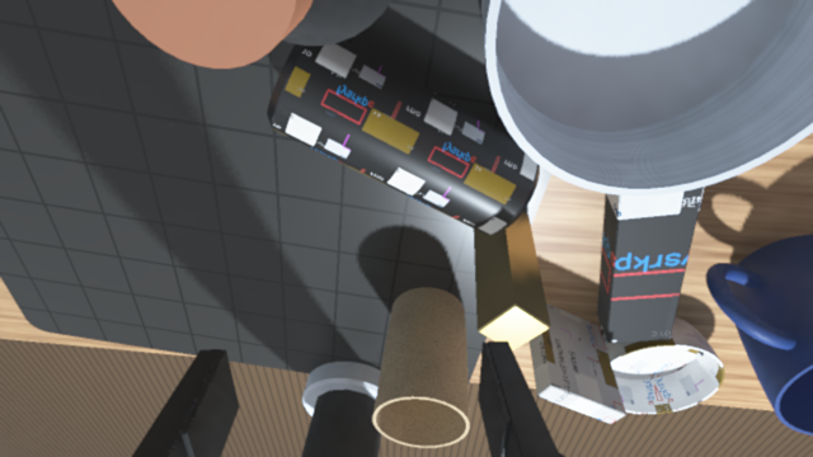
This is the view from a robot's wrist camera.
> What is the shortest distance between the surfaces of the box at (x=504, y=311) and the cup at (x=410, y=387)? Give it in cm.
6
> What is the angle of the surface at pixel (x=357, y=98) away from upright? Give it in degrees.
52
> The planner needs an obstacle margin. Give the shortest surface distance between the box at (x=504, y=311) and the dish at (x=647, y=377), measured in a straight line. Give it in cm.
12
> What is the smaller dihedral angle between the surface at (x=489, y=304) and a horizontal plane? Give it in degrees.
90
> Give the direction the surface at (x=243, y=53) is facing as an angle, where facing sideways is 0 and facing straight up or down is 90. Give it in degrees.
90
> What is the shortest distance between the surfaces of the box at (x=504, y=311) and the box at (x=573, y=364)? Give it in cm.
7
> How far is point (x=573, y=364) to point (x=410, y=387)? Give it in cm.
11
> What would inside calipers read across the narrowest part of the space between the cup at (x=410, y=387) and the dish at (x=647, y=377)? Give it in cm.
10
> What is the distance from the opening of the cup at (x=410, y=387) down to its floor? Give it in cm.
8
